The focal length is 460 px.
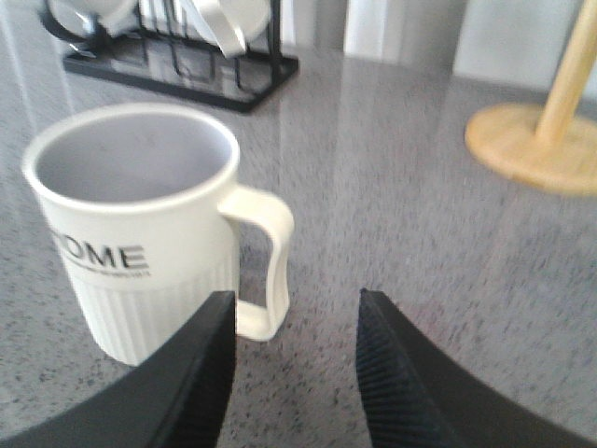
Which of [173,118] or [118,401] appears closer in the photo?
[118,401]

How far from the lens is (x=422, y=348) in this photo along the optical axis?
0.082m

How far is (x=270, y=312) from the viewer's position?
0.220 meters

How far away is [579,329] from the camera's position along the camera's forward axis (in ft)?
0.834

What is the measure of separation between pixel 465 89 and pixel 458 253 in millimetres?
284

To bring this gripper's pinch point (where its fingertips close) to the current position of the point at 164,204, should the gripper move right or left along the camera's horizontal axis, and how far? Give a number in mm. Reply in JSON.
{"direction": "left", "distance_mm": 51}

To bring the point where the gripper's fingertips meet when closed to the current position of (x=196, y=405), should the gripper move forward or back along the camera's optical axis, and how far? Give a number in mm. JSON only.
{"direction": "back", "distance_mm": 45}

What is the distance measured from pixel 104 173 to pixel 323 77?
35.5 cm

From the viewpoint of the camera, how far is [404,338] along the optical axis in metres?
0.086

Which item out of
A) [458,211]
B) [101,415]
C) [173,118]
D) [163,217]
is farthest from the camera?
[458,211]

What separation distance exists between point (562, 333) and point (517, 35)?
363 mm

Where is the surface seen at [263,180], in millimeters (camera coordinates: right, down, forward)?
(-25, -25, 358)

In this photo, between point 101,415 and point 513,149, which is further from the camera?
point 513,149

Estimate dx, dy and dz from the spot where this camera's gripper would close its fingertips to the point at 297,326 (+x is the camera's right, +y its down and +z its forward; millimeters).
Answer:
(-2, 29, 131)

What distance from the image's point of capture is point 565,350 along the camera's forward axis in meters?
0.243

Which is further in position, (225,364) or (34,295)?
(34,295)

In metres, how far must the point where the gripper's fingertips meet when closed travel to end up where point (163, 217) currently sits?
0.081

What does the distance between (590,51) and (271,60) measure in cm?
29.3

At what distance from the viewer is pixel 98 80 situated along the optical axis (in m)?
0.466

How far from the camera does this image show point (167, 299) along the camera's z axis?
197mm

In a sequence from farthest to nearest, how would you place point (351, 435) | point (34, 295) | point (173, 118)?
1. point (34, 295)
2. point (173, 118)
3. point (351, 435)

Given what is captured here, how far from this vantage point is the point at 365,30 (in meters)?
0.570

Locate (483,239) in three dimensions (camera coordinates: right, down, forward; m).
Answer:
(0.127, 0.018, 0.311)

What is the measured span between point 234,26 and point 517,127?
0.266m

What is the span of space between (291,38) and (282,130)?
0.827ft

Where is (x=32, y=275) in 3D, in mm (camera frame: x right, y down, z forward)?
(-152, 36, 268)

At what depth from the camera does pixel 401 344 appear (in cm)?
8.4
